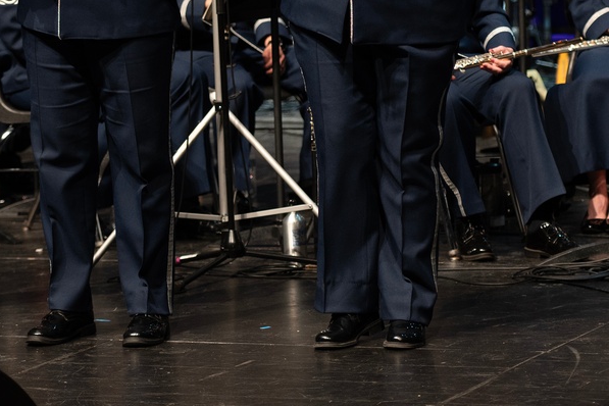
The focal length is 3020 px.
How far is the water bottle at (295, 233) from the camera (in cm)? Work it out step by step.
Opposite edges: (297, 210), (297, 256)
True size ≈ 15.1 cm
Size in pixels = 256 − 210 = 46 px
Distance from the camera = focal length × true size / size in pixels = 3020 × 15.1 / 46 = 991.3 cm
